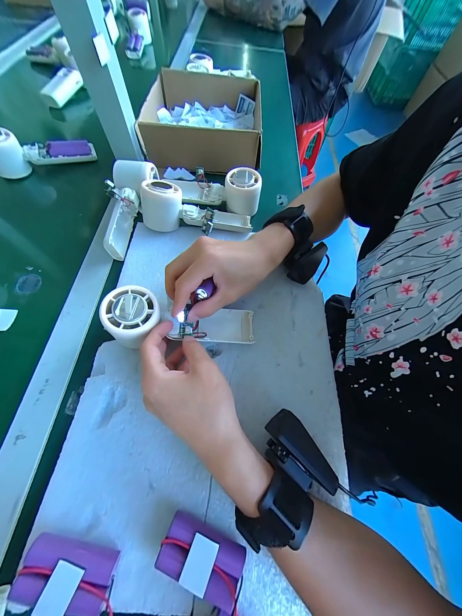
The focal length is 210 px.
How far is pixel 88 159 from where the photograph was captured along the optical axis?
1.316 feet

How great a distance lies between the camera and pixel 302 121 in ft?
3.542

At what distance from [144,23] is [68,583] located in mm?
1182

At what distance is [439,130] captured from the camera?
0.618 ft

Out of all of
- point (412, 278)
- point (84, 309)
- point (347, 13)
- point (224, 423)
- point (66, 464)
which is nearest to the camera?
point (224, 423)

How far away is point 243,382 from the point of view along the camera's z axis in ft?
0.800

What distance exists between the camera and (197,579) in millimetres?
160

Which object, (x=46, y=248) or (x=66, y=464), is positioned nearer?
(x=66, y=464)

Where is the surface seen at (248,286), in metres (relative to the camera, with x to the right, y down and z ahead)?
(0.019, -0.024, 0.230)

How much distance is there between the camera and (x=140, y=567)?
0.173 metres

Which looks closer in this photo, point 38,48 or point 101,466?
point 101,466

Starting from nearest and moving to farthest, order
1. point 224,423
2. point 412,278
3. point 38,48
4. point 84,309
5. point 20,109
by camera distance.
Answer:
1. point 224,423
2. point 412,278
3. point 84,309
4. point 38,48
5. point 20,109

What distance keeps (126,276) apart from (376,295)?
0.314 m

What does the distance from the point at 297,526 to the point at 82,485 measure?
0.187 m

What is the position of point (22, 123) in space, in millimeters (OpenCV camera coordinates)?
(-979, -865, 993)

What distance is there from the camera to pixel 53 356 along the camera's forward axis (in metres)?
0.252

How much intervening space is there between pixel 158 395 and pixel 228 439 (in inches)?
2.55

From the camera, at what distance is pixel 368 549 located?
16.2 cm

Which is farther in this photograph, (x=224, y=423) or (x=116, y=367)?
(x=116, y=367)

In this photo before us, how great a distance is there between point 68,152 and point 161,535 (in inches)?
22.41

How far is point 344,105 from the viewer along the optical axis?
109.5 centimetres

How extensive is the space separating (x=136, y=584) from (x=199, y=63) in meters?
0.829

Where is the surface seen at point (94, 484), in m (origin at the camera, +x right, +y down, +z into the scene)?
(-0.125, 0.161, 0.193)
